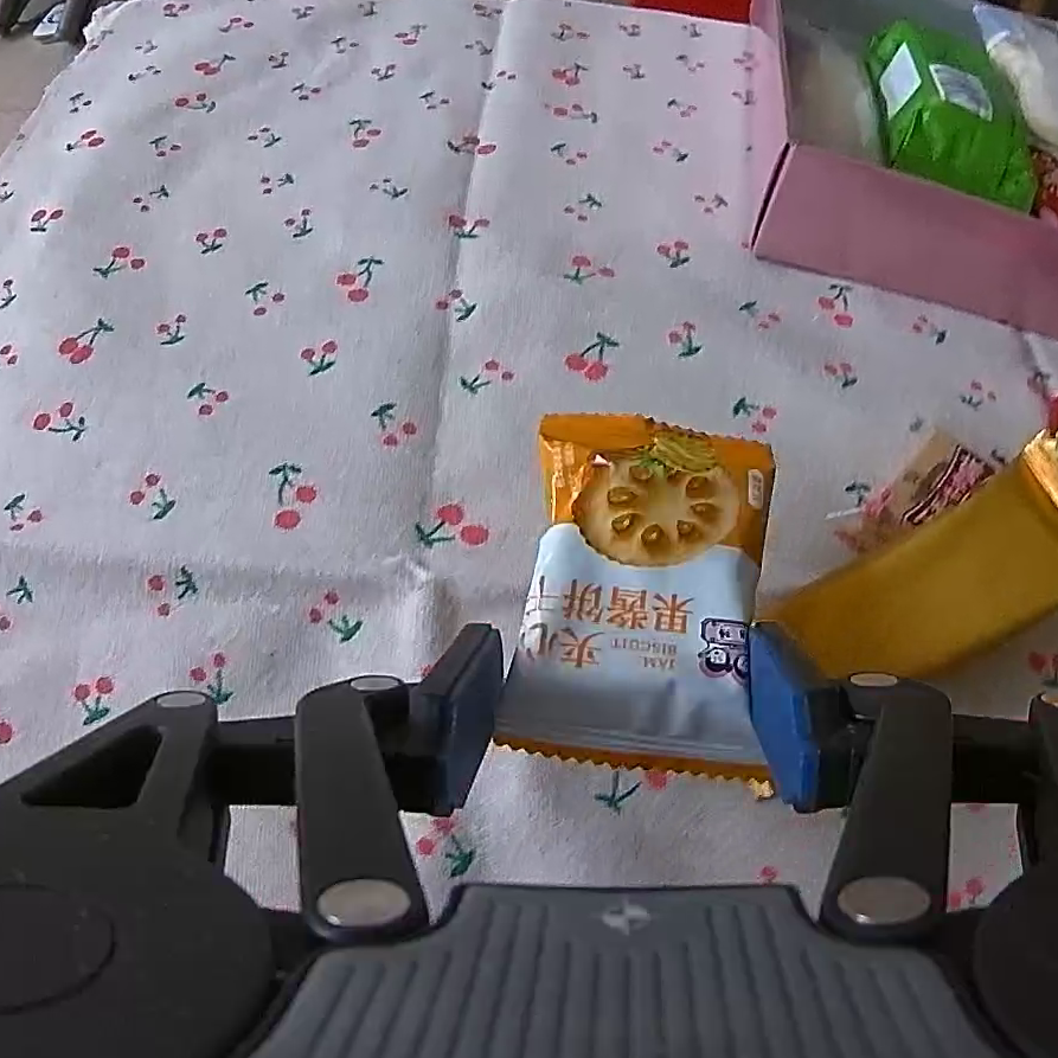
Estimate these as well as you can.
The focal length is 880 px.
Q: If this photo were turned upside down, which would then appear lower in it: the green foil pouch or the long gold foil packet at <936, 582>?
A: the green foil pouch
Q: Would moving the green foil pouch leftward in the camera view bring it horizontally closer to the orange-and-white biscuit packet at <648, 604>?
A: yes
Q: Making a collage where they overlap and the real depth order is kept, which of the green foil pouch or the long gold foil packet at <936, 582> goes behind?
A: the green foil pouch
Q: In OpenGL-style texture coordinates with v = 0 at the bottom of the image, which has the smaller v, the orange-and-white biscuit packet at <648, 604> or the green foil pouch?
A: the orange-and-white biscuit packet
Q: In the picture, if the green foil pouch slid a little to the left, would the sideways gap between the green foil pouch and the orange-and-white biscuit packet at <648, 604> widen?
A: no
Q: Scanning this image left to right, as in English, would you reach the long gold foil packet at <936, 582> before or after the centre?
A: after
